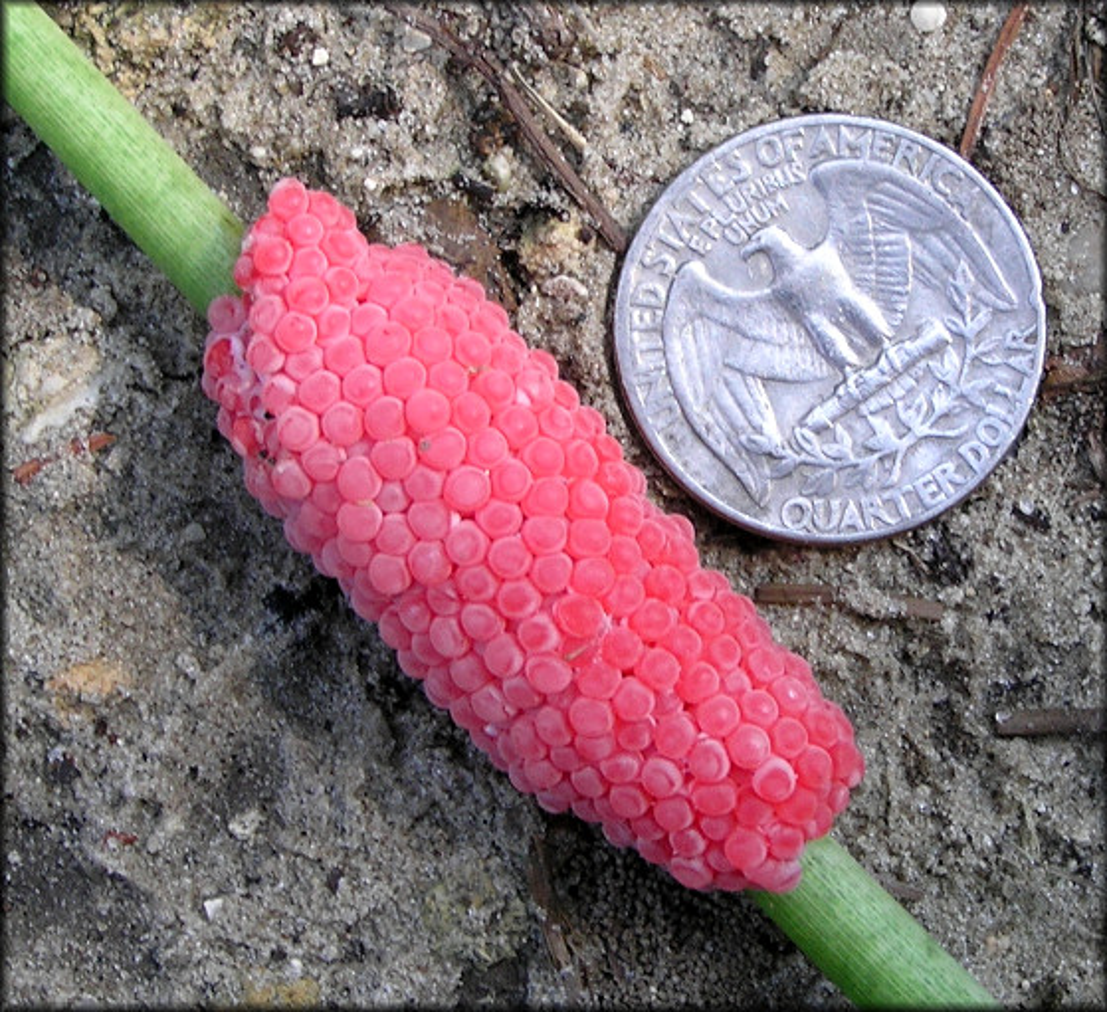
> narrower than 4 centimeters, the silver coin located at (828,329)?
Yes
